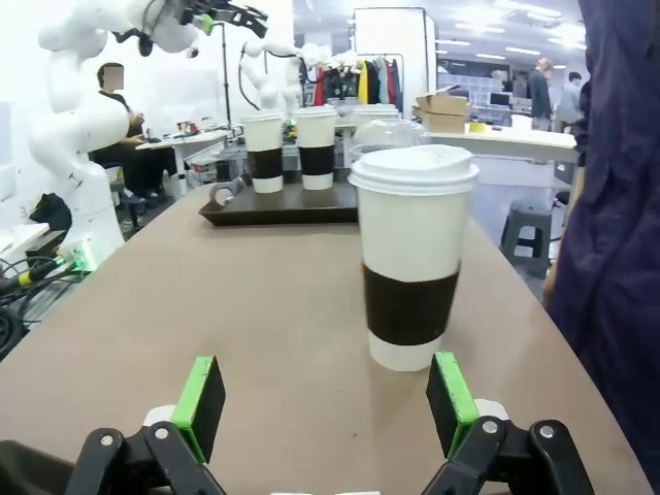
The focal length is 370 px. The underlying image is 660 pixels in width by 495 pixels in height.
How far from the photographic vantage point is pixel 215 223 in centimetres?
61.5

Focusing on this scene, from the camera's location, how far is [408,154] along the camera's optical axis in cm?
25.3

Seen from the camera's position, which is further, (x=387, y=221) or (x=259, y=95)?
(x=259, y=95)

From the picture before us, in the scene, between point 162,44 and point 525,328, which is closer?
point 525,328

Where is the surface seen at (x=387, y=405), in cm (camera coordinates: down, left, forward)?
(11.0, -4.2, 26.0)

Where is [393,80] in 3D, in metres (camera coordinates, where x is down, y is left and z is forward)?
(-2.002, -0.712, 3.890)

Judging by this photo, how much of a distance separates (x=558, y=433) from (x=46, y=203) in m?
3.017

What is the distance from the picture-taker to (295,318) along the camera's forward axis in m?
0.371

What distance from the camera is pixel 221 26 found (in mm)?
2219

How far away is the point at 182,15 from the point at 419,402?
21.92 inches

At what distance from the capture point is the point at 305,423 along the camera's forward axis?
24.8 cm

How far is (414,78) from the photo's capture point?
4517 millimetres

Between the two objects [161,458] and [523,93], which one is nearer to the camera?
[161,458]

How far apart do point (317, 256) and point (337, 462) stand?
0.312 meters

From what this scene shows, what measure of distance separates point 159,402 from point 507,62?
6528mm

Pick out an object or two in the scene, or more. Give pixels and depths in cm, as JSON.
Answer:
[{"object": "white cup", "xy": [411, 268], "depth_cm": 24.5}]

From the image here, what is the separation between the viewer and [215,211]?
0.599m

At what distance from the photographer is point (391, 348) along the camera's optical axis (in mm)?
285
